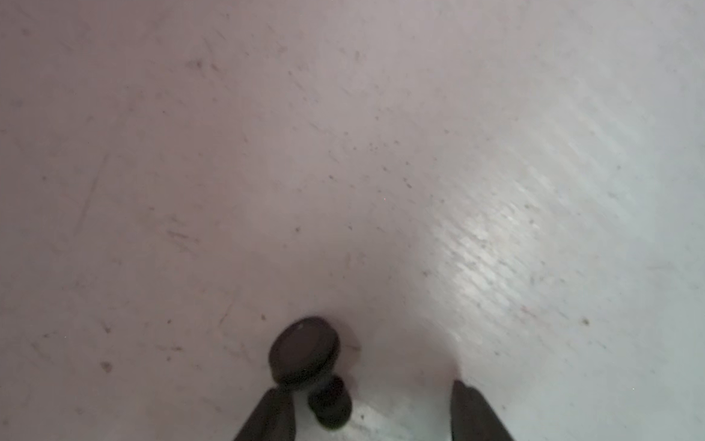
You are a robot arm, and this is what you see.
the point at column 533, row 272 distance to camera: 0.09 meters
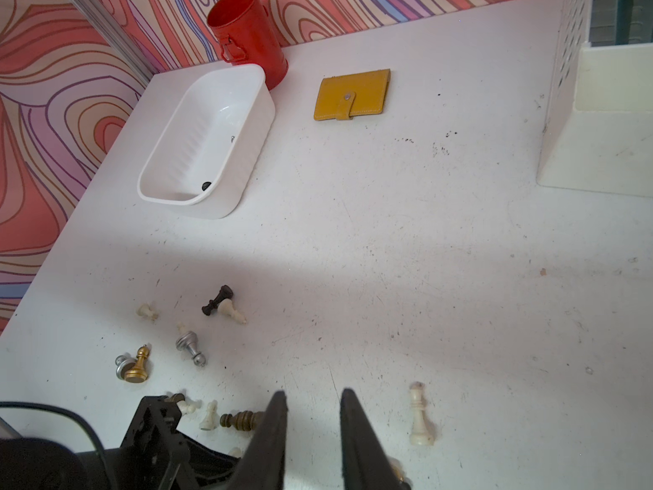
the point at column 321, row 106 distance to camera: 0.43 meters
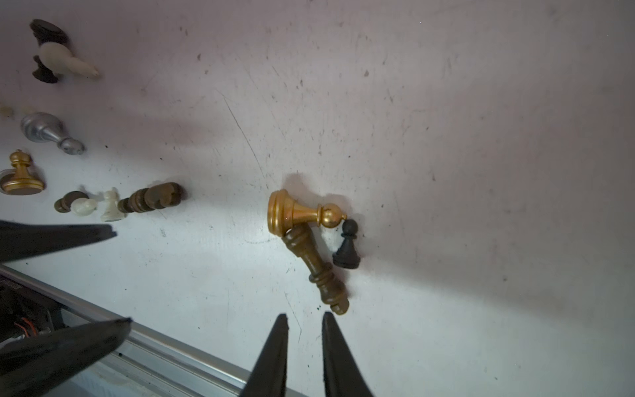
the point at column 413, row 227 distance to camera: 0.12 meters
